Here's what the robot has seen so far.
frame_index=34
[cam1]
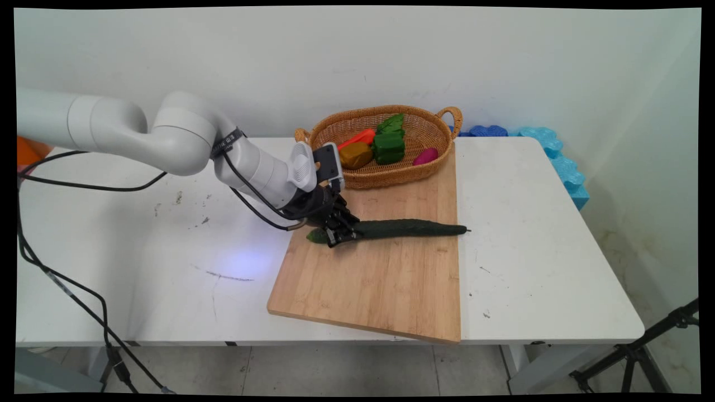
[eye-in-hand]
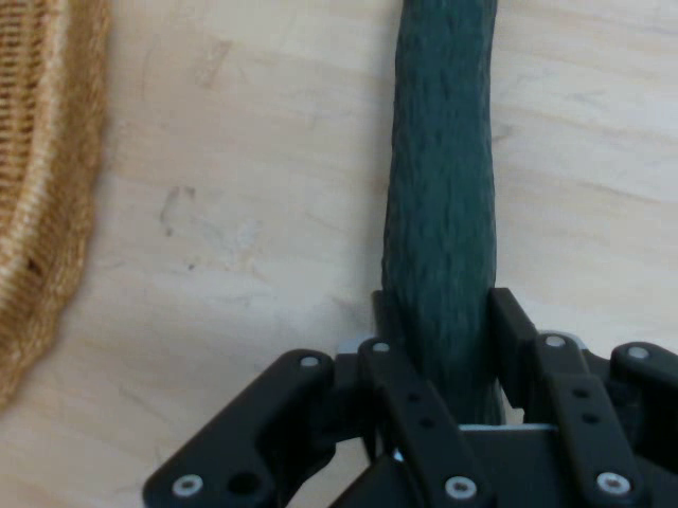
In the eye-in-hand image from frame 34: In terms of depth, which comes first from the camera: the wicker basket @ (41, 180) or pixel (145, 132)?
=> The wicker basket @ (41, 180), by the look of it.
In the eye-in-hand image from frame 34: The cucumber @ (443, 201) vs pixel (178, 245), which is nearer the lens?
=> The cucumber @ (443, 201).
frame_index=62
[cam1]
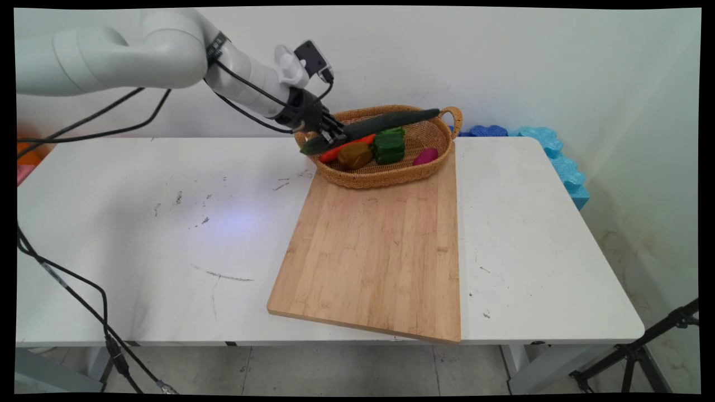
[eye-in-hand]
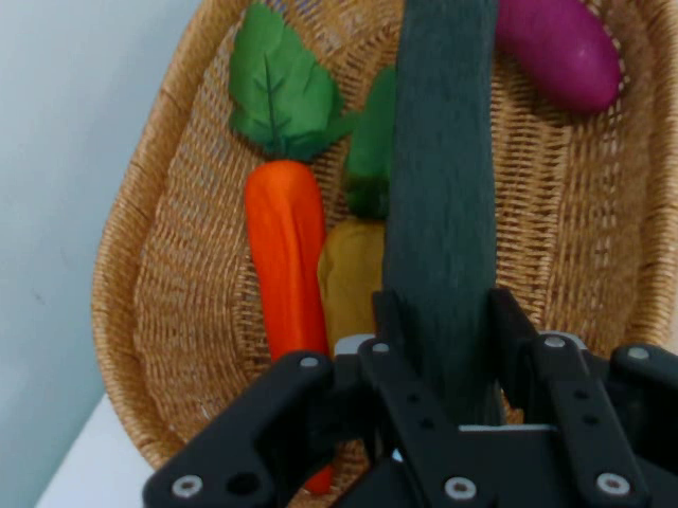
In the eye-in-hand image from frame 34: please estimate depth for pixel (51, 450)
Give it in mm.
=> Roughly 236 mm from the viewpoint.
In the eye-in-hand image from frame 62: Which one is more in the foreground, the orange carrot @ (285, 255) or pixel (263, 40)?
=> Should be the orange carrot @ (285, 255).
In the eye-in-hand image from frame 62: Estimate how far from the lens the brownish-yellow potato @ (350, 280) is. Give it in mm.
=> Somewhere near 297 mm.
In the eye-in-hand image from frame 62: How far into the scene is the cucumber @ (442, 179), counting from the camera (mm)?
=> The camera is 198 mm from the cucumber @ (442, 179).
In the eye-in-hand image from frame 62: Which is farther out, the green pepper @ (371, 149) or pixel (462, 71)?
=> The green pepper @ (371, 149) is the farther one.
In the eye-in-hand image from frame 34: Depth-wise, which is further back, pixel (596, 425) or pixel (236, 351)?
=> Pixel (236, 351) is further away.
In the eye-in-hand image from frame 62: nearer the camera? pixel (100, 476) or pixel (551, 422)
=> Pixel (551, 422), I think.
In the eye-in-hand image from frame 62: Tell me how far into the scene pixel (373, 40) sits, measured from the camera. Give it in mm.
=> 419 mm or so.
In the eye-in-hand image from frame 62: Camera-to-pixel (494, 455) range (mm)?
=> The depth is 111 mm.
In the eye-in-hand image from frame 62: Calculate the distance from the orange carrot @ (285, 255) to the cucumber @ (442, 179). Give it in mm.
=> Estimated: 138 mm.
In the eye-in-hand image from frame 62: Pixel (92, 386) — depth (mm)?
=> About 369 mm from the camera.
